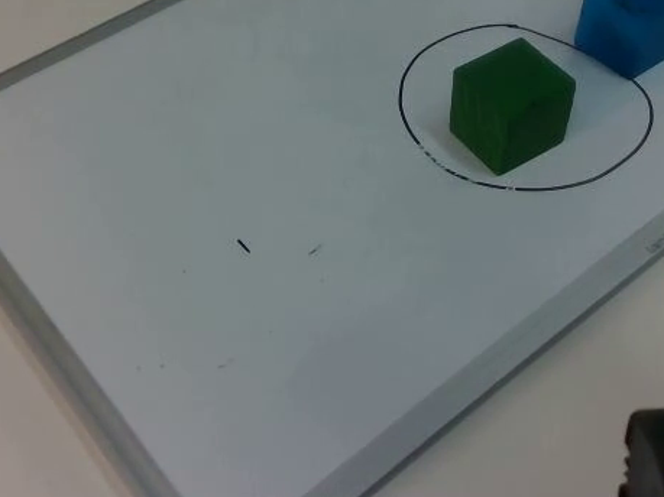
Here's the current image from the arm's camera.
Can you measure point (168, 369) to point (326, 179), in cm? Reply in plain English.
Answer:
Close to 15.1 cm.
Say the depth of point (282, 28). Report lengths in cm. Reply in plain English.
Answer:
Roughly 63.0 cm.
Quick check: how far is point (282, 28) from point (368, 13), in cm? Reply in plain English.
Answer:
The distance is about 6.2 cm.
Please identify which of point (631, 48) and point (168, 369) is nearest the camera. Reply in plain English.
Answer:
I'd say point (168, 369).
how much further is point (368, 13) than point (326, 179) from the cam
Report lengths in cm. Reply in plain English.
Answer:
10.2 cm farther.
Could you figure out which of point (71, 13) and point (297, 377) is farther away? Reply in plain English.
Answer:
Probably point (71, 13).
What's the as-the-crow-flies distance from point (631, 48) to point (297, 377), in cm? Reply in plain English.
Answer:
About 29.8 cm.
